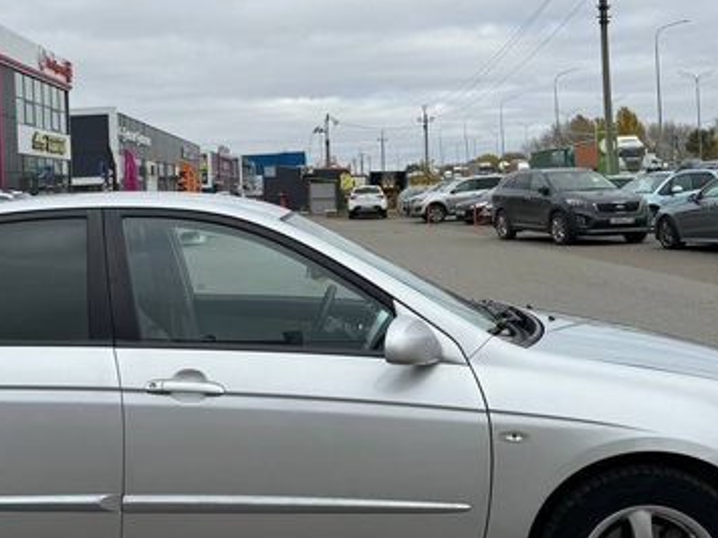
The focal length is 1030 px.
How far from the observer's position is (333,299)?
358cm

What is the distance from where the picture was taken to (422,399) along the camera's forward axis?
3.32m

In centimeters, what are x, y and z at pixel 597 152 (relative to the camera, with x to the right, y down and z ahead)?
(1506, -754, 6775)

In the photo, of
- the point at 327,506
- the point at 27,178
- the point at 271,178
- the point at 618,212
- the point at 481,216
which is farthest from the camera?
the point at 271,178

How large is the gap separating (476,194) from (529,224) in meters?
14.1

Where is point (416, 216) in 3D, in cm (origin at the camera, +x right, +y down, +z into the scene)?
(257, -244, 4801)

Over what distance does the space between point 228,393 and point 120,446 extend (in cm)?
38

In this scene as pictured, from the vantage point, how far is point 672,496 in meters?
3.39

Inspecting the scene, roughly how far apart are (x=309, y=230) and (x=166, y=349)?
703 millimetres

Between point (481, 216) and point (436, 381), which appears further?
point (481, 216)

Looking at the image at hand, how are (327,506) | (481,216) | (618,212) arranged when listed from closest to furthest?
1. (327,506)
2. (618,212)
3. (481,216)

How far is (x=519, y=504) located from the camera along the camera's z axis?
3360mm

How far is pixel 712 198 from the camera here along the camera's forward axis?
19722 millimetres

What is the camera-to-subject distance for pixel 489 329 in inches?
143

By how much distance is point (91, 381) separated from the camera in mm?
3249

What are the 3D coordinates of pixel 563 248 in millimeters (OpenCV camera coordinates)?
(4251, -464, 22503)

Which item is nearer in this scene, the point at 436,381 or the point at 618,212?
the point at 436,381

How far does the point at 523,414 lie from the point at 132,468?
123 cm

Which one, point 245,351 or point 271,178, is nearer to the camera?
point 245,351

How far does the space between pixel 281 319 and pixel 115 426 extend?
692mm

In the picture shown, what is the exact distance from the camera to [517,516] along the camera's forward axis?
11.1ft

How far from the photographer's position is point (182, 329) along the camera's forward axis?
3.44 meters

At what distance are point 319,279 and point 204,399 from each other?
0.60 meters
